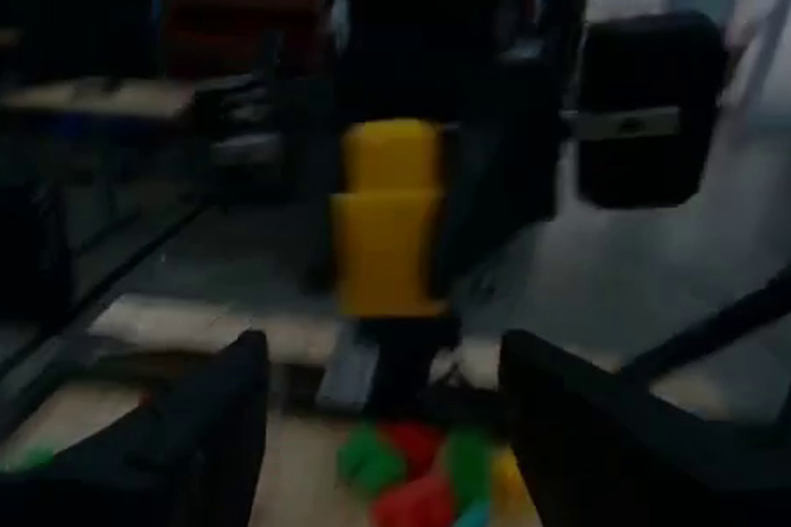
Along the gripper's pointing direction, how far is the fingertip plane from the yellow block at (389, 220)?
6.5 cm along the approach axis.

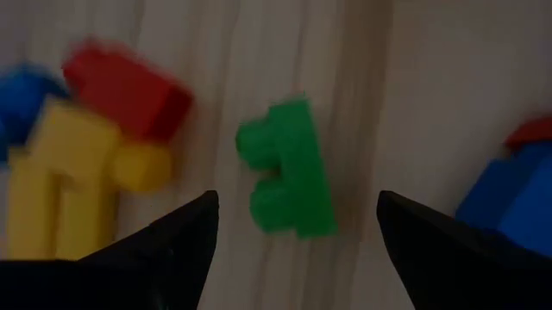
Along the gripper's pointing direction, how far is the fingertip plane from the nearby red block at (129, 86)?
3.6 cm along the approach axis.

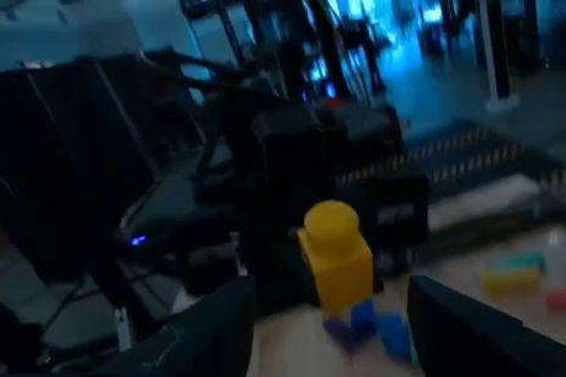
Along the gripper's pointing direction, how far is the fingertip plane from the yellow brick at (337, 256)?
9.7 cm along the approach axis.

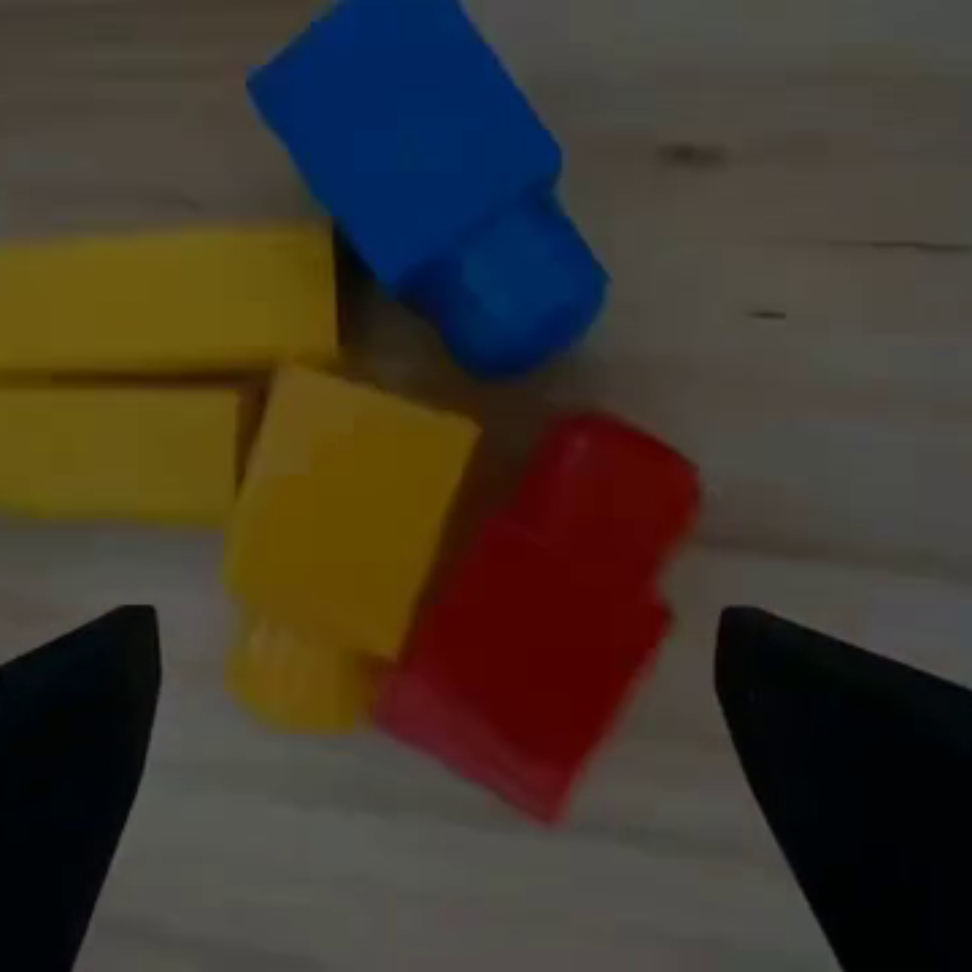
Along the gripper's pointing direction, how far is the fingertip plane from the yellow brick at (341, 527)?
2.7 cm along the approach axis.

